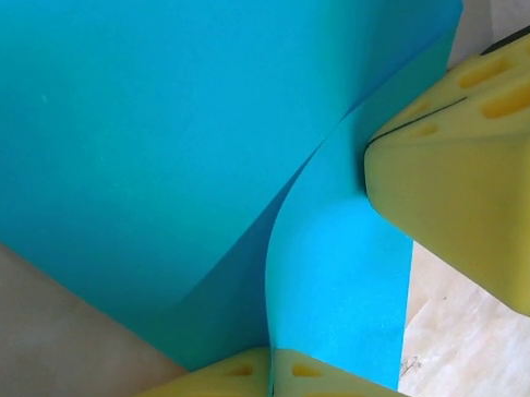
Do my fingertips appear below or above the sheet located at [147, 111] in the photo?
below
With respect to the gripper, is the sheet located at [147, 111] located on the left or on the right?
left
